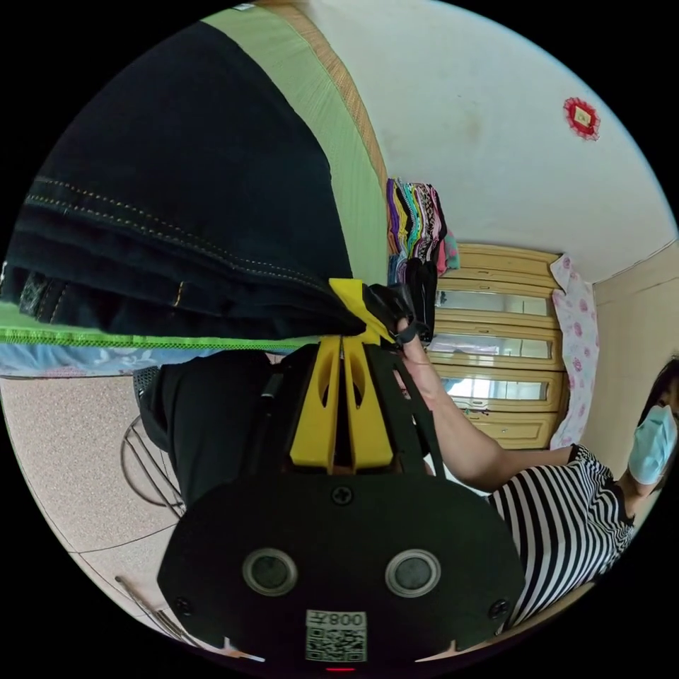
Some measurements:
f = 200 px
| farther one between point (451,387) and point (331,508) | point (451,387) |
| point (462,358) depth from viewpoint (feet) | 6.8 |
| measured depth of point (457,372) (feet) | 6.9 |
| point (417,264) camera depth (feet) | 3.7 |
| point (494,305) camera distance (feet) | 6.1 |
